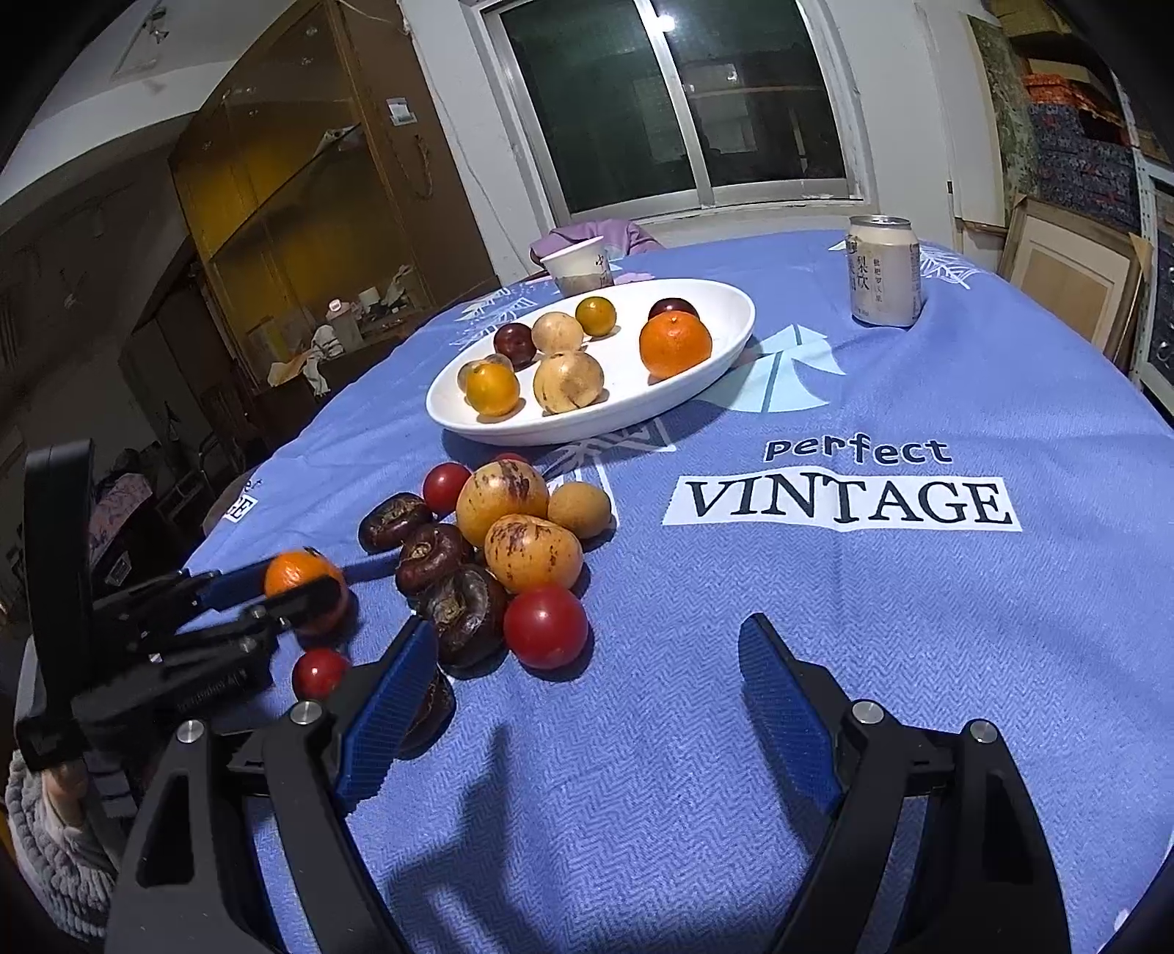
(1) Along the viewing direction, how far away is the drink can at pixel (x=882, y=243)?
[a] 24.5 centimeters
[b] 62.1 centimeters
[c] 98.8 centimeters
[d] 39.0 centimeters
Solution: a
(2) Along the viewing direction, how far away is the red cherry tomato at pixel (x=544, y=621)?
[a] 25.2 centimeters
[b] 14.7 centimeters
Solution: b
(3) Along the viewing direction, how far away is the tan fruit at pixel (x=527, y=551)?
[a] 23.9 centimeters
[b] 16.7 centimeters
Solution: b
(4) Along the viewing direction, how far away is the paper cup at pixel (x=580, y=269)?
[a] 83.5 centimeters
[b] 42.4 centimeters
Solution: b
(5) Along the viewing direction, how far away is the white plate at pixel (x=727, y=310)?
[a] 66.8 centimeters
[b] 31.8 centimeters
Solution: b
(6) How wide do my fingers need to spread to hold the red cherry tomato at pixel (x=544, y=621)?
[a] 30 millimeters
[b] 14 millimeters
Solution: a
